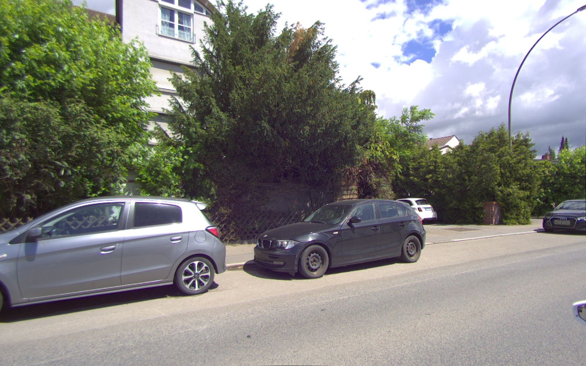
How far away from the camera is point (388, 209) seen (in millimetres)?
7215

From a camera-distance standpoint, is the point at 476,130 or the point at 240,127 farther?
the point at 476,130

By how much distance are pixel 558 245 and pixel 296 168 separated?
809 cm

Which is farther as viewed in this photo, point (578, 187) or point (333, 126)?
point (578, 187)

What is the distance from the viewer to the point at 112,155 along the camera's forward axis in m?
7.13

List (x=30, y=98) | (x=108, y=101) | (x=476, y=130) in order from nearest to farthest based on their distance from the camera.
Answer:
(x=30, y=98) < (x=108, y=101) < (x=476, y=130)

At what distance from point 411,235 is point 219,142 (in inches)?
216

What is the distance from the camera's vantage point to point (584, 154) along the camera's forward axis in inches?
799

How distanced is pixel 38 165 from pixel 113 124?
258cm

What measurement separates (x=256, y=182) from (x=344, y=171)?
140 inches

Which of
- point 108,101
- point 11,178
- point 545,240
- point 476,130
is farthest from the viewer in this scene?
point 476,130

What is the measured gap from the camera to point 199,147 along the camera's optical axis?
329 inches

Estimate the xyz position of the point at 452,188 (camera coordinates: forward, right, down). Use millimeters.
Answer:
(17232, 9020, 190)

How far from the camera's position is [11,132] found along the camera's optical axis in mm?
6086

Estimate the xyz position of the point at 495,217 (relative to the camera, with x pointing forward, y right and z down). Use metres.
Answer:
(15.89, 10.57, 1.67)

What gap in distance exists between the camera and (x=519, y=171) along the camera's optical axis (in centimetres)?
1589

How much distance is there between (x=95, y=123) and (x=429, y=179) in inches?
688

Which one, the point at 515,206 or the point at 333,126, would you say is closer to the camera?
the point at 333,126

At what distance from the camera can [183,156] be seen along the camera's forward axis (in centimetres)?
830

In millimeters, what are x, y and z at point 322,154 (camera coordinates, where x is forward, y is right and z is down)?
(9942, 901, -991)

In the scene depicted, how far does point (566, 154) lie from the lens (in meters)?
21.3

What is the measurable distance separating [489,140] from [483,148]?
1255 millimetres

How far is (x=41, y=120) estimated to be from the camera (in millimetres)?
6091
